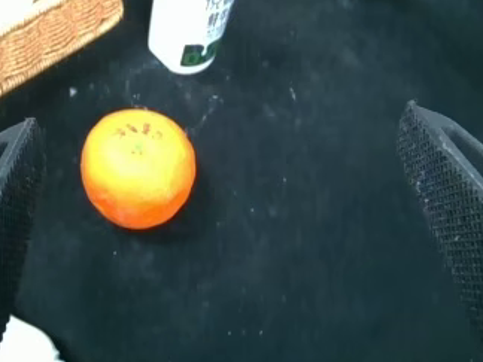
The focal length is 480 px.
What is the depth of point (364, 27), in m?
0.451
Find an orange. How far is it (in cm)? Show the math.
Position in the image: (139, 169)
Edge pixels: (137, 109), (137, 228)
Apparent size = 228 - 109 = 119 px
True size ≈ 7.3 cm
Depth = focal length · true size / apparent size = 480 · 7.3 / 119 = 29.4 cm
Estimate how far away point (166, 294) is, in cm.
31.1
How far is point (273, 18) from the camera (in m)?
0.439
